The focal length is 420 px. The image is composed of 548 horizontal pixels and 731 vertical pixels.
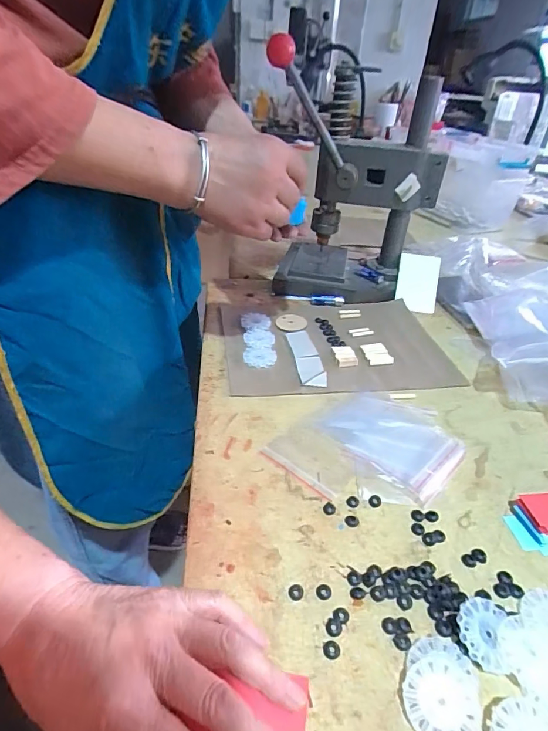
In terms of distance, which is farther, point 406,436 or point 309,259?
point 309,259

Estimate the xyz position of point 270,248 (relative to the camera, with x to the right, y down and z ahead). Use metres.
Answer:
(-0.006, -0.229, 0.827)

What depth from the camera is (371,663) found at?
25.7 centimetres

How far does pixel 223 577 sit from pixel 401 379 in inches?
12.11

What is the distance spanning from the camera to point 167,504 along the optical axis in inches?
22.90

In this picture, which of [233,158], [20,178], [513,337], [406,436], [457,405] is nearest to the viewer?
[20,178]

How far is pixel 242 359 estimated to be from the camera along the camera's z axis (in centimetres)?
50.9

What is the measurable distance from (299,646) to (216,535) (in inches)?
3.69

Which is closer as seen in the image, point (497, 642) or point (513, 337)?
point (497, 642)

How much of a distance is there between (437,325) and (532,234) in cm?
59.1

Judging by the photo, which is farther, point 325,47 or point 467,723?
point 325,47

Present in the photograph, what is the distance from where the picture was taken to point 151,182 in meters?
0.345

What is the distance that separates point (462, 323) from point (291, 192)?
351mm

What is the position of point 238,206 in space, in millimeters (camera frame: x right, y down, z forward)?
(-32, -141, 377)

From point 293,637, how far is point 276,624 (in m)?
0.013

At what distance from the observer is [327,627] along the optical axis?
27.0 cm

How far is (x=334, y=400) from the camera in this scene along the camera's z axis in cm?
45.7

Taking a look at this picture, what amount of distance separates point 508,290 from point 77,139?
59.4cm

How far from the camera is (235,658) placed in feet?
0.747

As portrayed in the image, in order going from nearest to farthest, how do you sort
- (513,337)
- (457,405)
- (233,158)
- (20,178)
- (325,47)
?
(20,178) → (233,158) → (457,405) → (513,337) → (325,47)

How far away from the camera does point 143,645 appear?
219 millimetres

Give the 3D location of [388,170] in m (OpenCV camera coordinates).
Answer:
(0.163, -0.278, 0.604)

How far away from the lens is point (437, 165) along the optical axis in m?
0.597
